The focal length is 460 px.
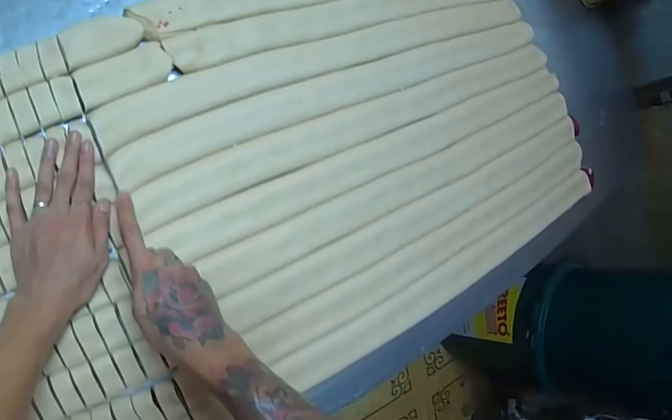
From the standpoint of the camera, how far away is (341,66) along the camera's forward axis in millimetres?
600

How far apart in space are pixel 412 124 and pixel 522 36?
40.9 cm

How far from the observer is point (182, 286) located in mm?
395

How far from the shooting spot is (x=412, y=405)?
1.56m

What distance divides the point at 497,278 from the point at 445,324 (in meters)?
0.14

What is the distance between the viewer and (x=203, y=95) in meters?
0.51

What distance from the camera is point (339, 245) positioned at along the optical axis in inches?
22.39

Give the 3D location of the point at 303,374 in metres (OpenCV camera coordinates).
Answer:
(-0.033, 0.202, 0.538)

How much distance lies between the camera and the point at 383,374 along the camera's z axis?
616mm

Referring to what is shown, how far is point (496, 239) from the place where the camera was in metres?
0.72

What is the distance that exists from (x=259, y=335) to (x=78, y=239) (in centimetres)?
23.4

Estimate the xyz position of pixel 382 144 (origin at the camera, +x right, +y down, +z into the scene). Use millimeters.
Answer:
(66, -89, 619)

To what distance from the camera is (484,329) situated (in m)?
1.44

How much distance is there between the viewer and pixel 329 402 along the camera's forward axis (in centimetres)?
57.4

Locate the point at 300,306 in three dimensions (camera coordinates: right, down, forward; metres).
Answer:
(-0.041, 0.115, 0.538)

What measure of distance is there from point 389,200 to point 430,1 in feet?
1.17
